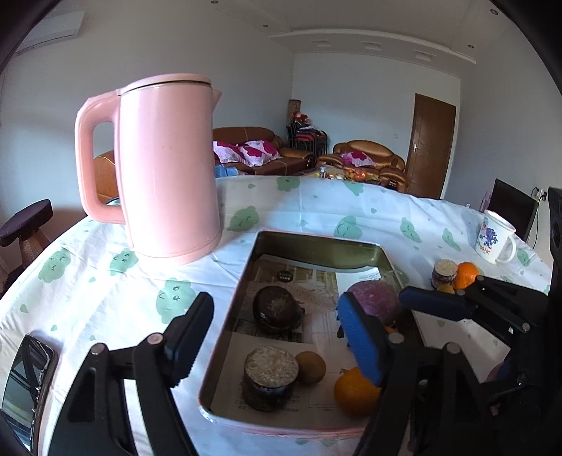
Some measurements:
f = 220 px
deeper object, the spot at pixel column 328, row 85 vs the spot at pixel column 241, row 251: The spot at pixel column 328, row 85.
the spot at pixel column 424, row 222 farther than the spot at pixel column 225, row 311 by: 0.180 metres.
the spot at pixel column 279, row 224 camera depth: 0.352 metres.
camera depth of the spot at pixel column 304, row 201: 0.374 metres.
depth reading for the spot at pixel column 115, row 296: 0.187 metres.
